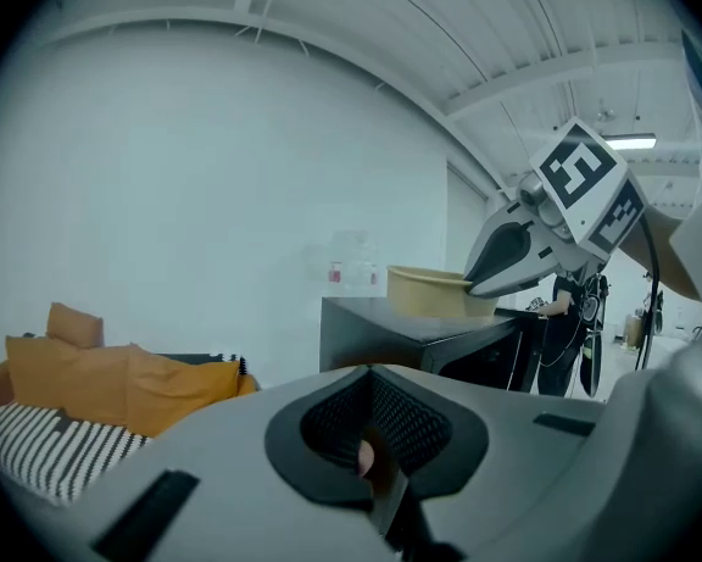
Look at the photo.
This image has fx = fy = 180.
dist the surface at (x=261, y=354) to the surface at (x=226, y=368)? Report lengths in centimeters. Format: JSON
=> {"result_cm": 21.9}
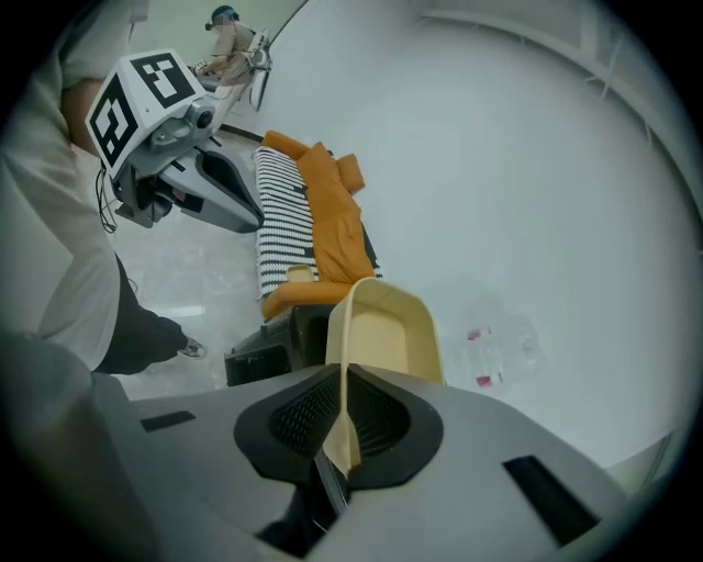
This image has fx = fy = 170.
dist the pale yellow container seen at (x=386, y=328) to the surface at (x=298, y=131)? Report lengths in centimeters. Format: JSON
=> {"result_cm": 246.2}
